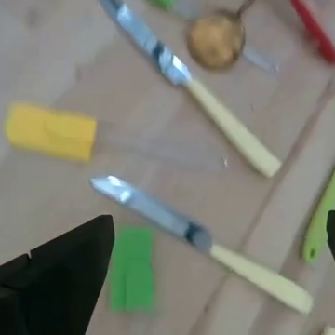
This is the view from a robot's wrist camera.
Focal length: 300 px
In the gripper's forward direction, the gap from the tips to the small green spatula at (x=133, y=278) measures 8.3 centimetres.
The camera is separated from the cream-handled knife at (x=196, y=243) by 23.8 centimetres.
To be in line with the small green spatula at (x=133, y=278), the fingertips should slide 5.1 centimetres left.
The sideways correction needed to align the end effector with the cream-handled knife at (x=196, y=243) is 0.5 centimetres left.
